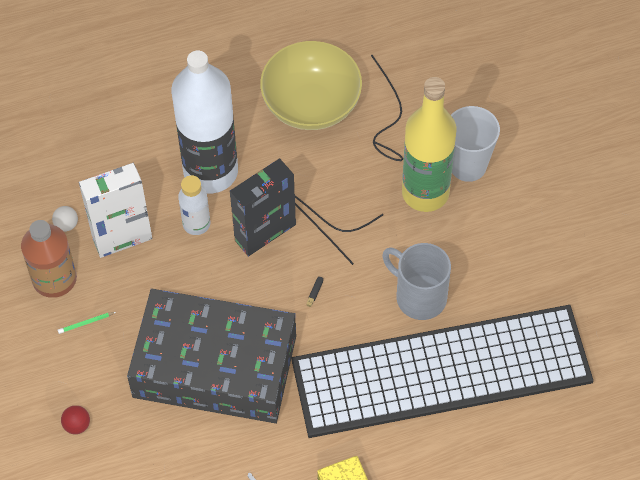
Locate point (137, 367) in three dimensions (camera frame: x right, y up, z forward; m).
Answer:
(-0.266, -0.186, 2.606)

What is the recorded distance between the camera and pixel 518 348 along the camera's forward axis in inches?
105.76

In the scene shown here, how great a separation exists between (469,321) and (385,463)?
266 millimetres

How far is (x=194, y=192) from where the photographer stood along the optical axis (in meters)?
2.703

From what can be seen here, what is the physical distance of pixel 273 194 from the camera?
268.0 cm

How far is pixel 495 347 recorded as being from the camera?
8.817ft

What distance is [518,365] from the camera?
8.780 ft

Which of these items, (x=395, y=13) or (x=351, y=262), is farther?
(x=395, y=13)

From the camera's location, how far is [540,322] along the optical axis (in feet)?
8.881

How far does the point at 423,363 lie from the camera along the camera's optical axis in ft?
8.778

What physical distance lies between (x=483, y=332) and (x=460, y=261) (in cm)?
13.3

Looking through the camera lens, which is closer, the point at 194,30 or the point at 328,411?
the point at 328,411

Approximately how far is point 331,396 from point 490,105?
0.583 metres

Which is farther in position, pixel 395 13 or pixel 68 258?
pixel 395 13

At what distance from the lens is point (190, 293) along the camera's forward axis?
275.4 centimetres

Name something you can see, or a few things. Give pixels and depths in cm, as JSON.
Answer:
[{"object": "box", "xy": [116, 209], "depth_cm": 268.3}, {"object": "ball", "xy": [75, 419], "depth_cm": 261.1}]

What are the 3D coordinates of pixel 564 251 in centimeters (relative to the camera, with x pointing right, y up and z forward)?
(38.1, -1.8, 278.4)

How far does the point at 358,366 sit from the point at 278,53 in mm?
556
